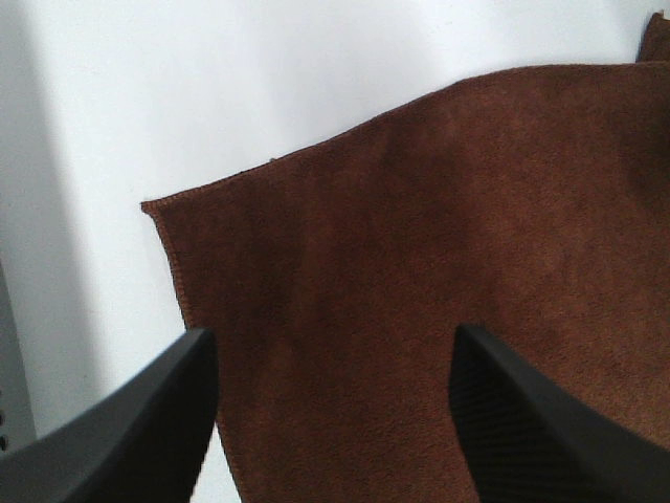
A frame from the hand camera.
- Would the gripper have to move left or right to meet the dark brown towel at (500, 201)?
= right
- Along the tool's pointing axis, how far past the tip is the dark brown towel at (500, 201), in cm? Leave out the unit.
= 16.2
